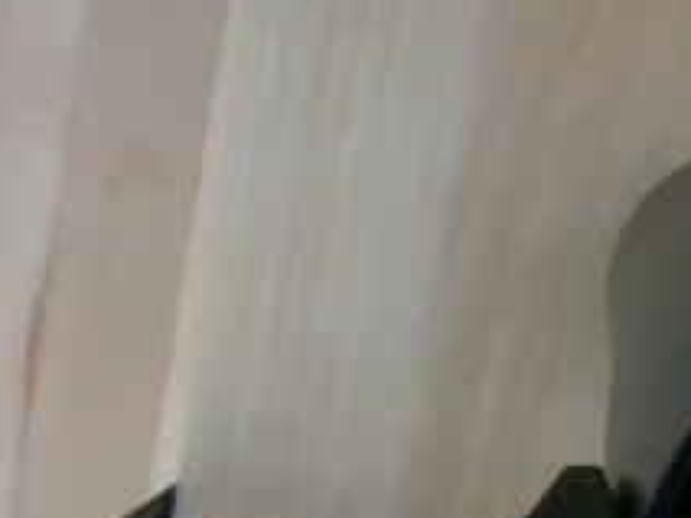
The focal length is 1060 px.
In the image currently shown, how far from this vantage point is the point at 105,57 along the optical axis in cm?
39.4

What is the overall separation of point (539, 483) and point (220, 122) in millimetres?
206

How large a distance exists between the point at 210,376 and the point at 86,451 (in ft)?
0.575

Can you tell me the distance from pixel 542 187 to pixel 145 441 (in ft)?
0.705

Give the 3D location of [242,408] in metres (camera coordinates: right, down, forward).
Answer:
(-0.021, 0.033, 0.236)

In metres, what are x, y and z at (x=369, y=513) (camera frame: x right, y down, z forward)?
(0.006, 0.056, 0.232)

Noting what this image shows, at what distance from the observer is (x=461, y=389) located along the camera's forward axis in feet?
0.753

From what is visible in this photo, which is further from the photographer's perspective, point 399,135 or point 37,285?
point 37,285

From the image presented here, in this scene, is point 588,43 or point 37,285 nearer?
point 588,43

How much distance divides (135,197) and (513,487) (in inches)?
8.26

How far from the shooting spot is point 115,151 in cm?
39.3

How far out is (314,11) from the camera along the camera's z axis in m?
0.234

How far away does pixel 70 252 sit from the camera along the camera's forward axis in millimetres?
395

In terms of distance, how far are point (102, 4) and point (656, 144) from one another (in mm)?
235

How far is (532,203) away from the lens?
22.8cm

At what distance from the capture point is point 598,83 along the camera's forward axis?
0.226 m

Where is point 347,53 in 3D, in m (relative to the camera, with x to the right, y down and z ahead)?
(0.002, -0.044, 0.233)

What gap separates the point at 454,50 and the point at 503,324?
0.060 metres

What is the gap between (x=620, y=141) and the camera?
22.5cm

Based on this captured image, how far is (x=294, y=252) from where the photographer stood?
0.234 meters
